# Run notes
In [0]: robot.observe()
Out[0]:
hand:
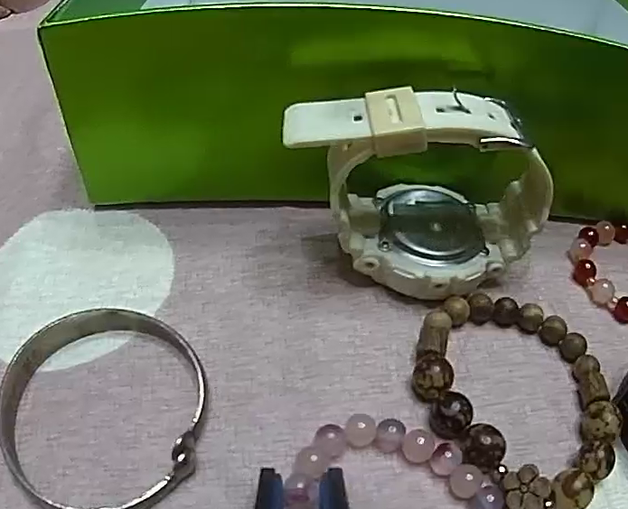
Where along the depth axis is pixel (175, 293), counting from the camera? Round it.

0.16 meters.

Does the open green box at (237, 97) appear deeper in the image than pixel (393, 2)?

No.

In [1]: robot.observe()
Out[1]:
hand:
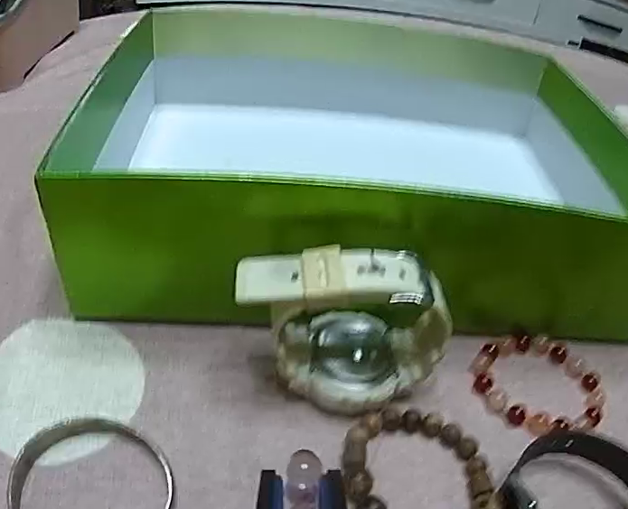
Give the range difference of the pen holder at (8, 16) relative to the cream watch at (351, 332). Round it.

0.15 meters.

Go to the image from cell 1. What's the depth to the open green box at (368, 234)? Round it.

0.20 meters.

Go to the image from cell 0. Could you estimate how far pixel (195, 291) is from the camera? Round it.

0.17 meters.

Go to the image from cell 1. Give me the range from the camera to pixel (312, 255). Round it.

0.18 meters.

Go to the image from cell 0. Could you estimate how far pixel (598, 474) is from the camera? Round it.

0.12 meters.

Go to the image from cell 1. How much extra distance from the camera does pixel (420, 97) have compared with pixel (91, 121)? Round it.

0.14 meters.

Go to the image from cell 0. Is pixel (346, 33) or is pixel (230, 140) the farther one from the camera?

Pixel (230, 140).

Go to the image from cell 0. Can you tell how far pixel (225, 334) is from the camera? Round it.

0.15 meters.

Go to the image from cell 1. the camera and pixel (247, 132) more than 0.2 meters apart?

Yes.

